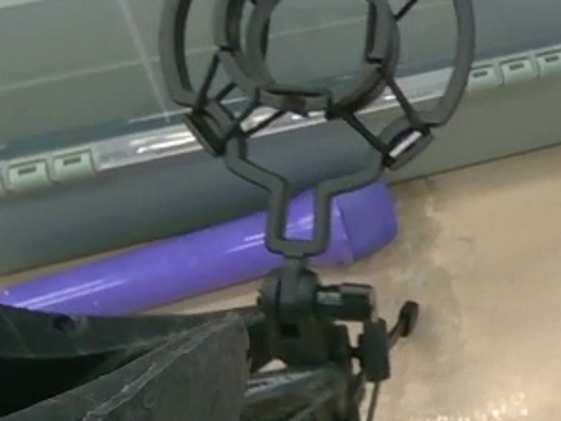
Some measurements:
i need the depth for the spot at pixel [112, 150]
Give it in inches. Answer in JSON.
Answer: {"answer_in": 16.4}
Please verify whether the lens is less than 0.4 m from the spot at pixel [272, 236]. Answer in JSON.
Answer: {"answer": true}
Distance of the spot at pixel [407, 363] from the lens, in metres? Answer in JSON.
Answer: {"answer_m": 0.449}
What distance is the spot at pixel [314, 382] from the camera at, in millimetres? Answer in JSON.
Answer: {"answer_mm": 278}
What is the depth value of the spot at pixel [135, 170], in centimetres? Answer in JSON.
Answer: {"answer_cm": 44.2}
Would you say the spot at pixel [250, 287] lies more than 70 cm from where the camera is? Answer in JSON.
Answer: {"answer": false}
